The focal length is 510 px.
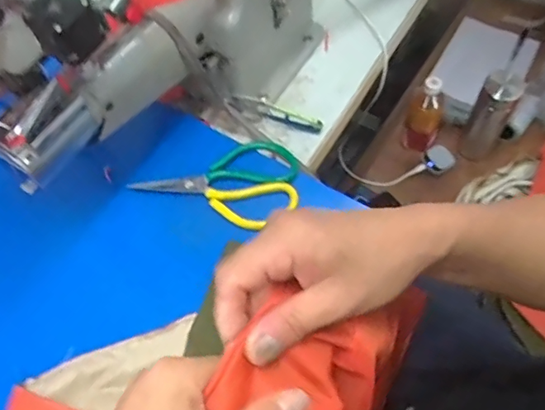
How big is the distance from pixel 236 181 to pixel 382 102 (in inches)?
44.43

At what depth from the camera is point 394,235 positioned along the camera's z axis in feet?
1.02

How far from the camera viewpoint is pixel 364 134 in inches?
58.39

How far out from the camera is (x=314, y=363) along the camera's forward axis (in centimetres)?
31.3

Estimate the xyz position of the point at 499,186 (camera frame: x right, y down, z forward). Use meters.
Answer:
(0.437, -0.036, 0.985)

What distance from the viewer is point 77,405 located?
506mm

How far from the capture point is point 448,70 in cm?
136.9

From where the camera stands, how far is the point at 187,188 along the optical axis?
0.60 m

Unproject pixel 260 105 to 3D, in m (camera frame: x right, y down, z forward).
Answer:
(-0.015, -0.124, 0.636)

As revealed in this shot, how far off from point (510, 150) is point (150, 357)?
34.35 inches

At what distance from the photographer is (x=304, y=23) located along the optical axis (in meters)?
0.70

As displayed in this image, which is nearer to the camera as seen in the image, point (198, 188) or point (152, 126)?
point (198, 188)

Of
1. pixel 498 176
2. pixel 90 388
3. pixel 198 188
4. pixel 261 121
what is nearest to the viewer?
pixel 90 388

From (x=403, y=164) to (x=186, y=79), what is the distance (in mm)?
610

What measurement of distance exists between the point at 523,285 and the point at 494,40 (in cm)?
107.2

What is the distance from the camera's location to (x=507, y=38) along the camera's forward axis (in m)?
1.25

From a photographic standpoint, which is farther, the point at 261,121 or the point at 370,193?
the point at 370,193

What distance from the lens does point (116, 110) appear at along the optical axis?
2.385 feet

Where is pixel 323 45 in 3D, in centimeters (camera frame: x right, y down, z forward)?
(7.1, -22.3, 71.8)

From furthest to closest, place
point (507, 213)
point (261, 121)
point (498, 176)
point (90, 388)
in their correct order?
point (498, 176)
point (261, 121)
point (90, 388)
point (507, 213)

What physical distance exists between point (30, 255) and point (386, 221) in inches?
21.39

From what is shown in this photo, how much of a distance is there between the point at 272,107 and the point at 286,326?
39.1 centimetres

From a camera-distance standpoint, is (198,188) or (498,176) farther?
(498,176)
